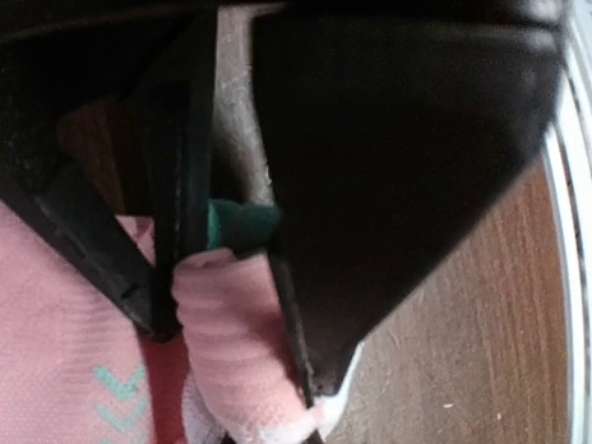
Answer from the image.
closer: the spot at pixel (x=393, y=346) or the spot at pixel (x=541, y=414):
the spot at pixel (x=393, y=346)
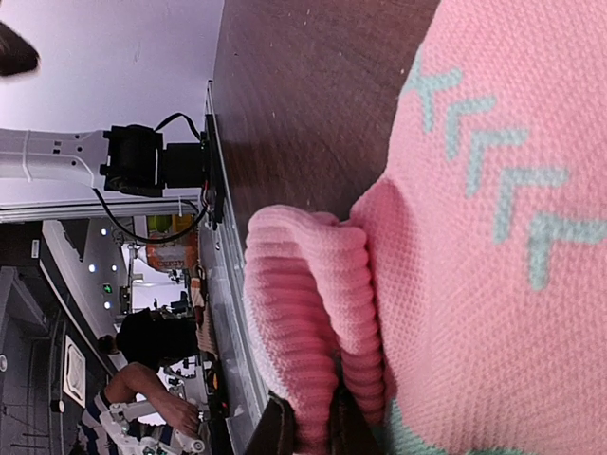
closer: the spot at pixel (x=348, y=45) or the spot at pixel (x=44, y=291):
the spot at pixel (x=348, y=45)
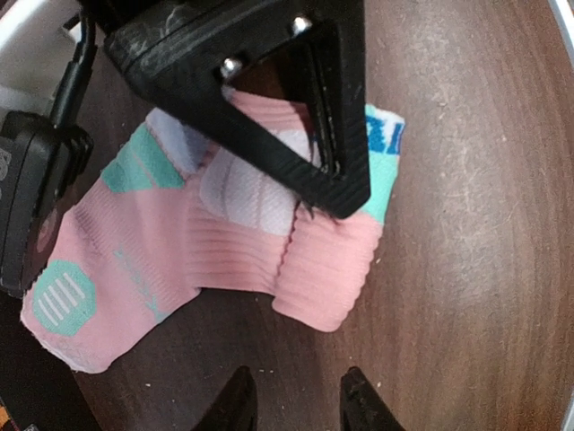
closer: the spot at pixel (x=407, y=178) or the spot at pixel (x=309, y=334):
the spot at pixel (x=407, y=178)
